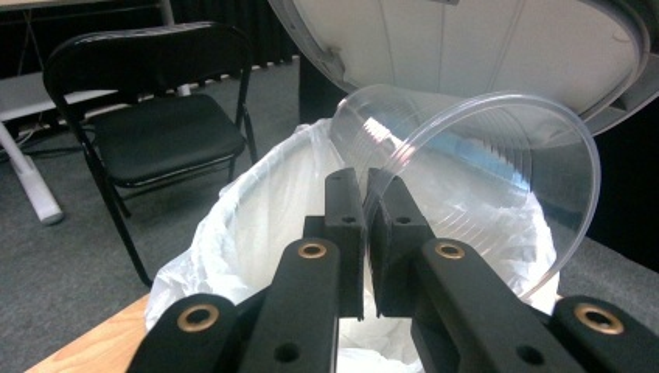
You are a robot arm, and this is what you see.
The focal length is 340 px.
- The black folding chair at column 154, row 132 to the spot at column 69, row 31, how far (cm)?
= 90.1
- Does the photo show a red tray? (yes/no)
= no
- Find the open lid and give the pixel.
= column 482, row 39
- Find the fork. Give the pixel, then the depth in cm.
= no fork visible
